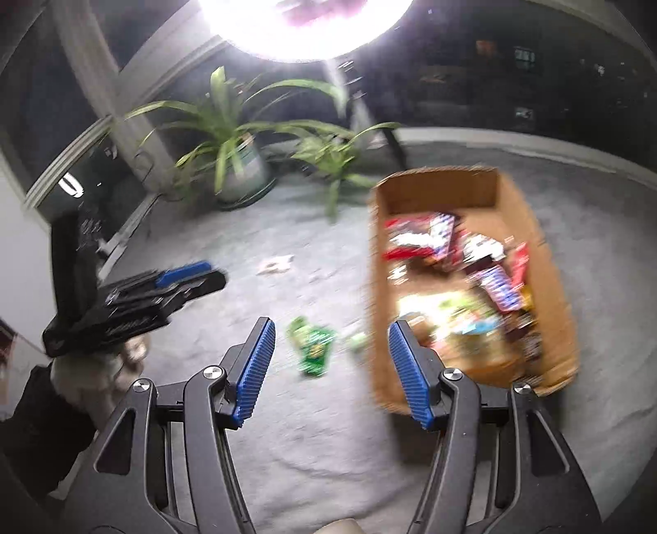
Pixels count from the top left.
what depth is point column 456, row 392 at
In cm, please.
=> 6.4
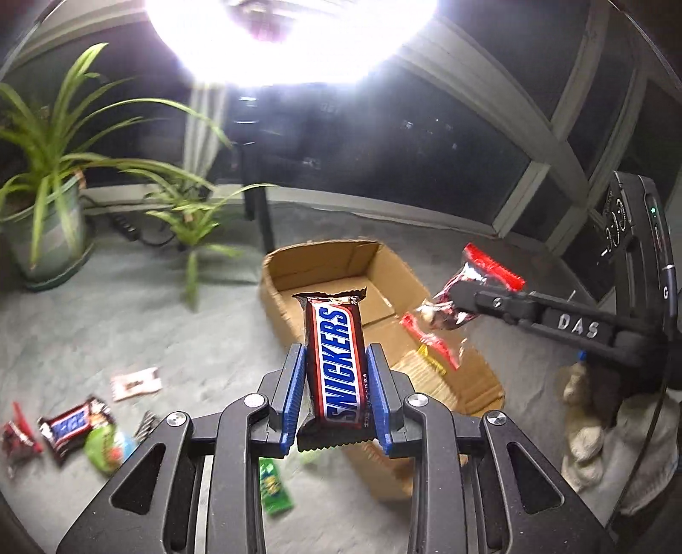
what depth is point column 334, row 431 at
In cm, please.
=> 10.6
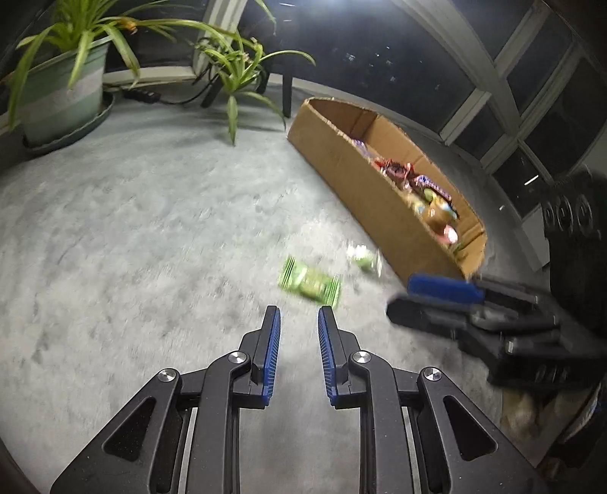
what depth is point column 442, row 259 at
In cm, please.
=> 16.8
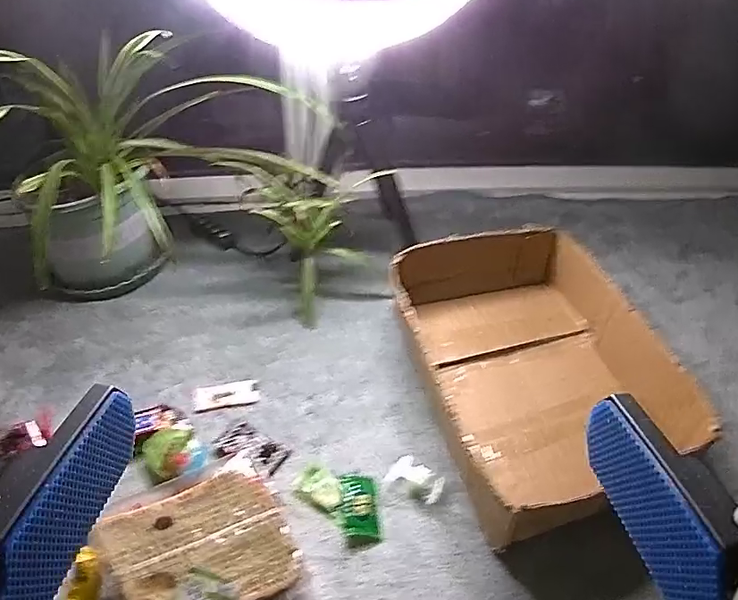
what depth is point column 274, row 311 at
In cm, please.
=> 50.9
